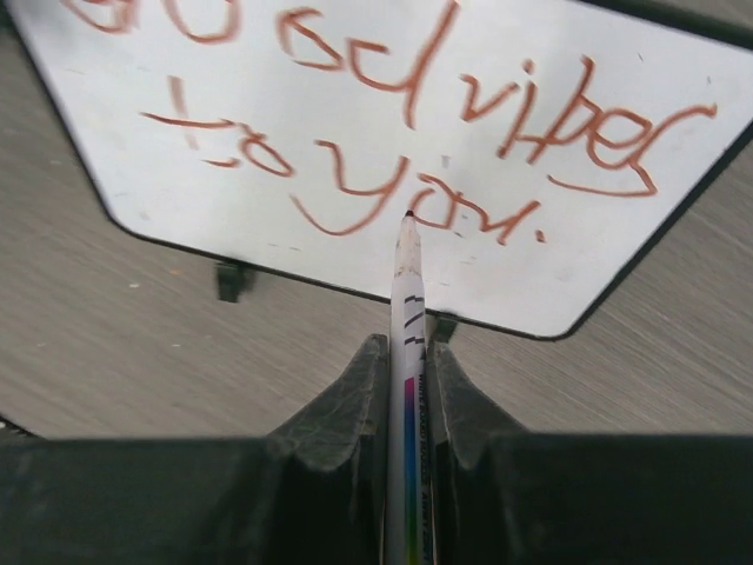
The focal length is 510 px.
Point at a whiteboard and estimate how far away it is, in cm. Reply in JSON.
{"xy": [274, 120], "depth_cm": 22.5}
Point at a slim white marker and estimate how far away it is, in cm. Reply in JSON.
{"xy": [406, 500], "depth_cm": 9.7}
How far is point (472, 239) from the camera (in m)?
0.265
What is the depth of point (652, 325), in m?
0.360
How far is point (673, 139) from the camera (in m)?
0.198
